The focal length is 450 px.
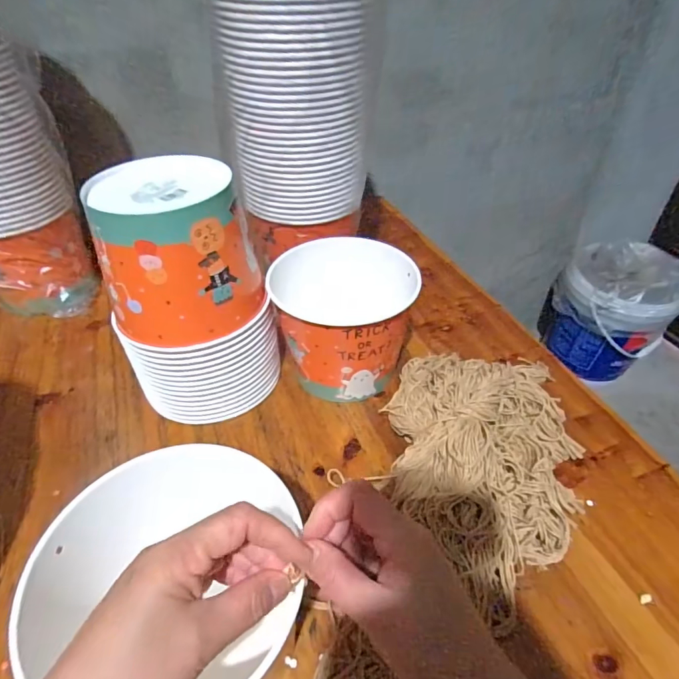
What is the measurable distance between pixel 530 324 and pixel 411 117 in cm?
85.0

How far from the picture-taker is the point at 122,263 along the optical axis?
0.390 metres

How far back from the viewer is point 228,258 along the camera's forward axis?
1.358 feet

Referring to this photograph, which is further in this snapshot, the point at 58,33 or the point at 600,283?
the point at 600,283

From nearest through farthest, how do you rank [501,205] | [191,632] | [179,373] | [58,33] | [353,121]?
[191,632], [179,373], [353,121], [58,33], [501,205]

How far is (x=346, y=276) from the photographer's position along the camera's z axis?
1.603 ft

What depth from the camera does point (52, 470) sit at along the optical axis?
462 mm

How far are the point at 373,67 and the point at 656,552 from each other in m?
0.918

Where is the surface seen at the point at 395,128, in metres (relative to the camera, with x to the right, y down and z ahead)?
(0.124, -0.466, 0.987)

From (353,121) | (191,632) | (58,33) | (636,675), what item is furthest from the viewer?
(58,33)

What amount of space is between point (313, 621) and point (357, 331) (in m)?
0.252

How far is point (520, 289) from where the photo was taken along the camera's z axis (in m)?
1.428

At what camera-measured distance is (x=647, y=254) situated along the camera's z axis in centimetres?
122.3

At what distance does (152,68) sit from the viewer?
2.341 ft

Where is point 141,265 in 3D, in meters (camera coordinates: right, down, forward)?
(-0.170, -0.063, 0.382)

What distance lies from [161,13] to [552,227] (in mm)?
1126

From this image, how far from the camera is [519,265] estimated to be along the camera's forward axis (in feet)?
4.494

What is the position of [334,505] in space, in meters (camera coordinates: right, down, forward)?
(-0.003, 0.096, 0.258)

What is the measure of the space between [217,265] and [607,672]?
448mm

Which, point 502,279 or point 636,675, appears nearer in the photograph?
point 636,675

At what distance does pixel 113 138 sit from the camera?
0.754 meters

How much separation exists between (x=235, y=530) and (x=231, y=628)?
1.70 inches

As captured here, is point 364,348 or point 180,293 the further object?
point 364,348
